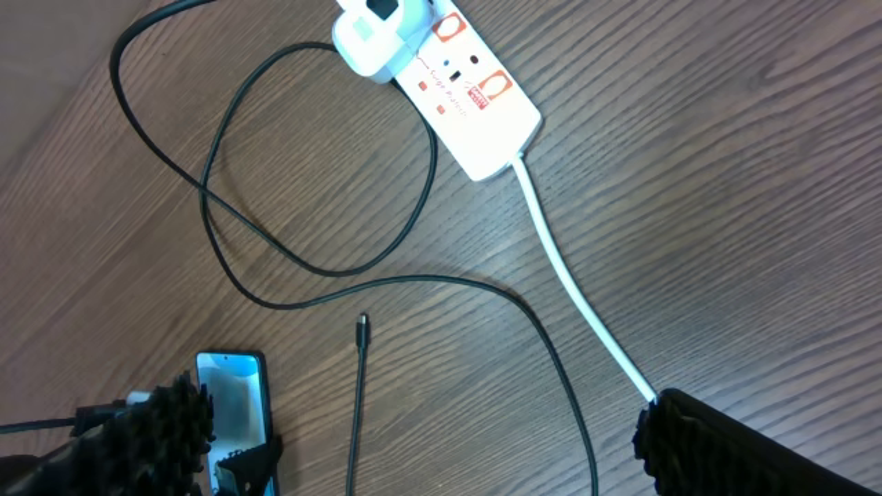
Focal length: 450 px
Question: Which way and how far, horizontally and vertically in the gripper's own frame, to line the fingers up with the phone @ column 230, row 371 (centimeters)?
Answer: You'd move 19 centimeters to the left and 21 centimeters down.

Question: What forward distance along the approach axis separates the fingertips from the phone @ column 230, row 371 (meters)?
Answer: Looks like 0.26 meters.

